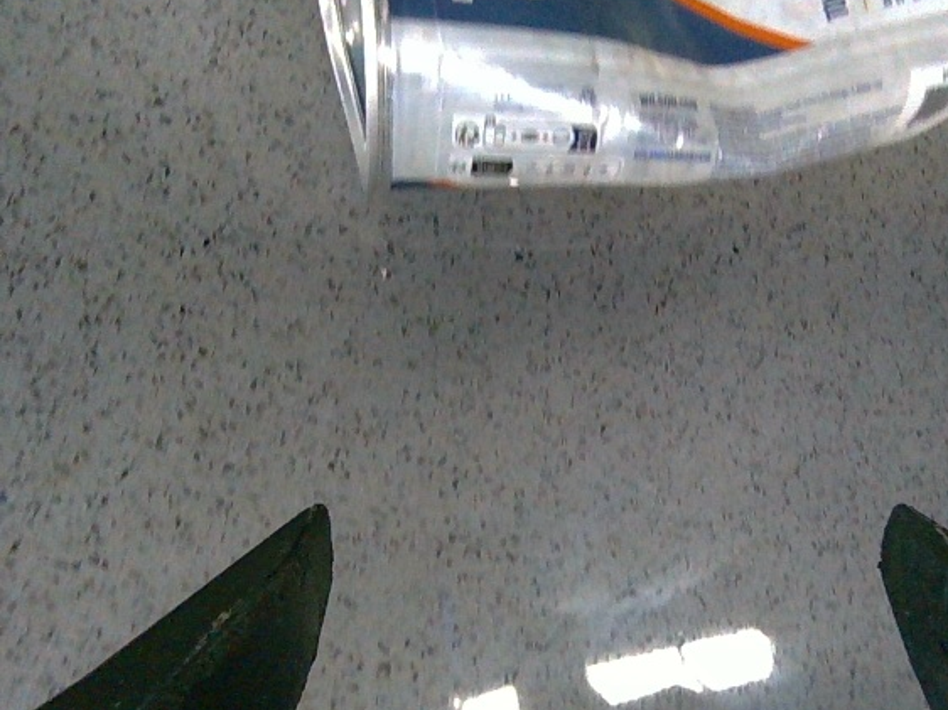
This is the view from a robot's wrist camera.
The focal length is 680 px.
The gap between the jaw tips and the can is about 10.6 centimetres.
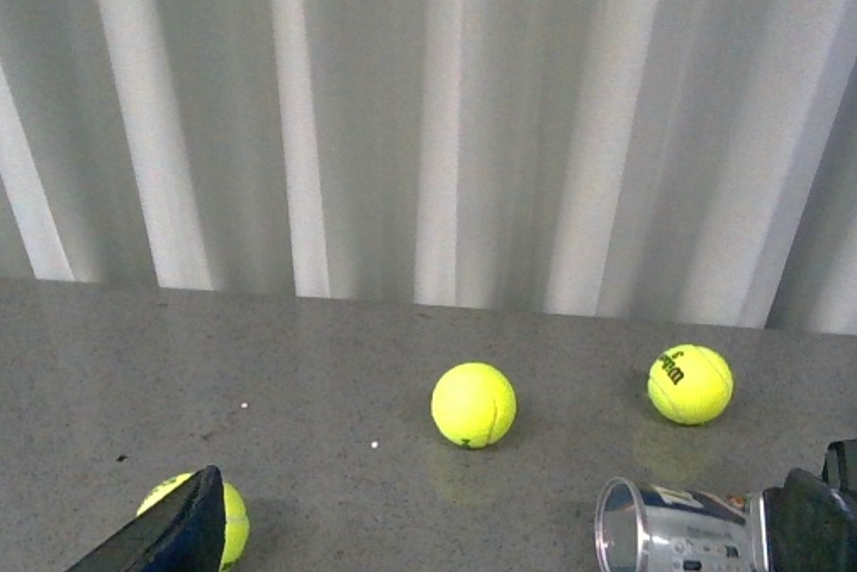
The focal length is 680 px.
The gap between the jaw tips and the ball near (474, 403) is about 42.3 centimetres.
